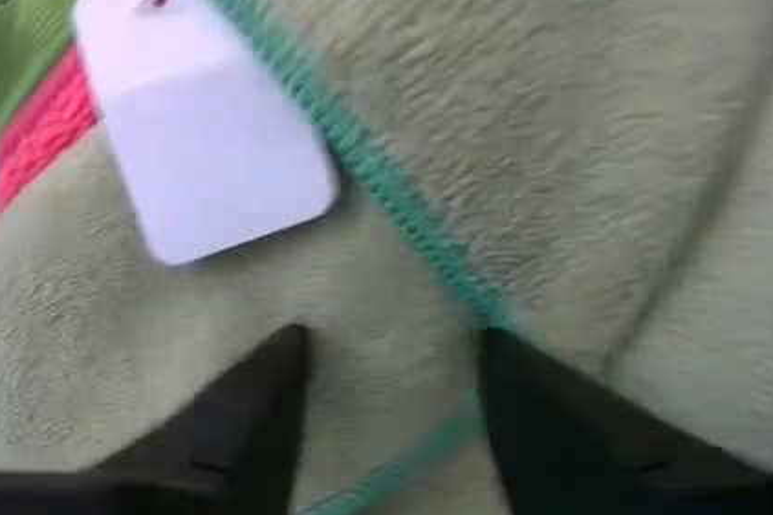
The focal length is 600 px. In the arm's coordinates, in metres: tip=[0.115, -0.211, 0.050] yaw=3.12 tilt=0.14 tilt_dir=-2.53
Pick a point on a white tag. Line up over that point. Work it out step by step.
White tag: pixel (204, 123)
Where the gripper would land: (396, 351)
Error right in the image ≈ -0.034 m
Error up in the image ≈ 0.041 m
Image right, in the arm's axes = (cos(yaw), sin(yaw)) = (cos(3.12), sin(3.12)) = (-1.000, 0.022)
Image up, in the arm's axes = (-sin(yaw), cos(yaw)) = (-0.022, -1.000)
Move = error right * image right + error up * image up = -0.034 * (-1.000, 0.022) + 0.041 * (-0.022, -1.000) = (0.033, -0.042) m
Target = tip + move = (0.115, -0.211) + (0.033, -0.042) = (0.148, -0.253) m
Length of the move = sqrt(0.033^2 + (-0.042)^2) = 0.053 m
Lined up already (within 0.02 m)? 0.053 >= 0.02, so no
